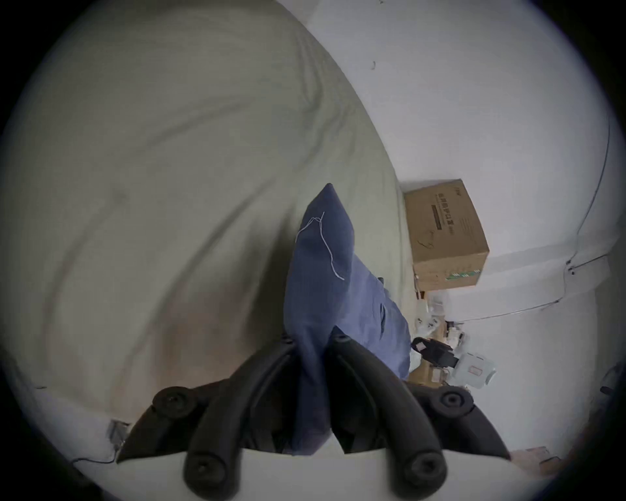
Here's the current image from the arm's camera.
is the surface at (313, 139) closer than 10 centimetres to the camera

no

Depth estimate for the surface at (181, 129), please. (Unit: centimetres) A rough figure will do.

9

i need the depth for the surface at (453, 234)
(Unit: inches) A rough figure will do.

36

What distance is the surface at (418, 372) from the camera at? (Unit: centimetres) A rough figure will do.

121

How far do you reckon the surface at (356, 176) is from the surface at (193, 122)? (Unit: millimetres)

327

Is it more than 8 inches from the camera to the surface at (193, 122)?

no

